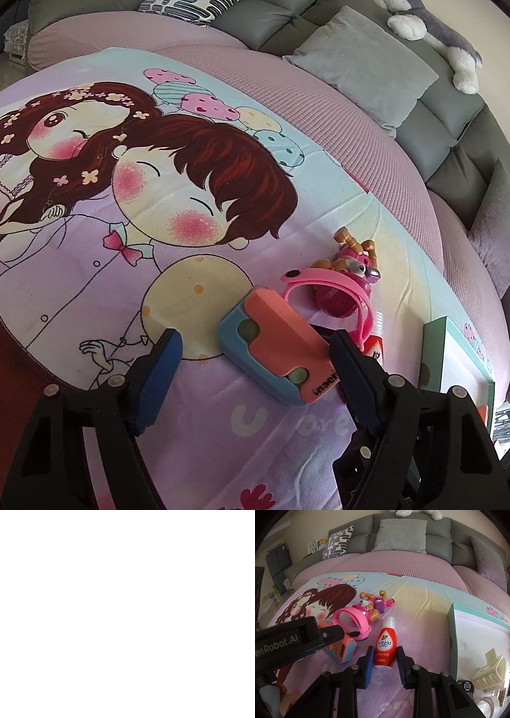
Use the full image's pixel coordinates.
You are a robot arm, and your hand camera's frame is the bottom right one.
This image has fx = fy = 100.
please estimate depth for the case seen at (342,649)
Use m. 0.109 m
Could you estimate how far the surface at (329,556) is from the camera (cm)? 73.4 cm
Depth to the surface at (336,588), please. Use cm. 23.7 cm
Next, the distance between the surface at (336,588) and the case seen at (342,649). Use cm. 19.7 cm
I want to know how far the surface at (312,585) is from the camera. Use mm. 289 mm
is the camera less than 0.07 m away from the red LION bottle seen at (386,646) no
